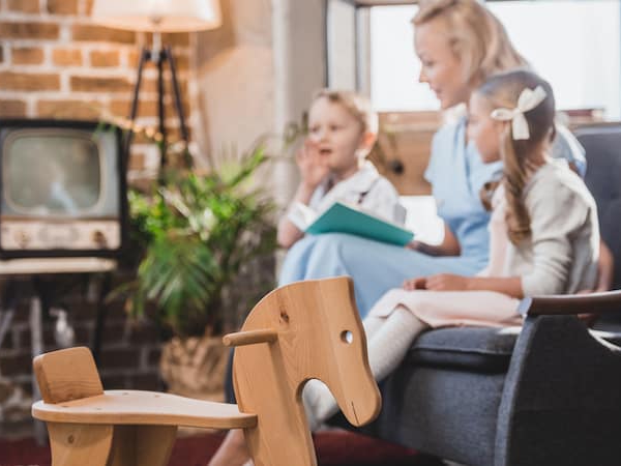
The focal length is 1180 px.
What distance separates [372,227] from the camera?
2585 millimetres

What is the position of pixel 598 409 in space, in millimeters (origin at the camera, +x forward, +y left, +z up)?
(1900, -462, -283)

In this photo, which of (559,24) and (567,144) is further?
(559,24)

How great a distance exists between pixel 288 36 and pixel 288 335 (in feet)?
8.29

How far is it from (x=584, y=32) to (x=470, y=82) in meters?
1.24

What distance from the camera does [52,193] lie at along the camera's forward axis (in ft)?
11.3

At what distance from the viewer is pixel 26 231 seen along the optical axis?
335 cm

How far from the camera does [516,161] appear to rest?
2.34 m

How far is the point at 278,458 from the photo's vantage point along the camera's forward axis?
1.49 meters

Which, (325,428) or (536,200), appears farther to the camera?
(325,428)

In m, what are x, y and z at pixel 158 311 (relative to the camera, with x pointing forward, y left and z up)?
(3.73, 0.48, -0.25)

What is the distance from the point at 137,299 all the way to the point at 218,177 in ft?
1.49

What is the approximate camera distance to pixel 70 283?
394cm

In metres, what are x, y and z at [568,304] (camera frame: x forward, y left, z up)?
(1.84, -0.40, -0.11)

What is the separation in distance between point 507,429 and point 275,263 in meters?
2.11

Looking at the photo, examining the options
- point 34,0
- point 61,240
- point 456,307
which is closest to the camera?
point 456,307

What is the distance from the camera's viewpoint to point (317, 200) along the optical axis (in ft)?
10.0

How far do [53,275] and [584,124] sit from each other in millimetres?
1678

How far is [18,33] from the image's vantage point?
3995mm

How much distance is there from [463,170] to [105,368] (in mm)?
1834

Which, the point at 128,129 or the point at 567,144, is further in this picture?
the point at 128,129

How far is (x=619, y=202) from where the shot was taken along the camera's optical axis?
9.18 ft

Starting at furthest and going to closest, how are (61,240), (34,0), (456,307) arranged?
(34,0)
(61,240)
(456,307)
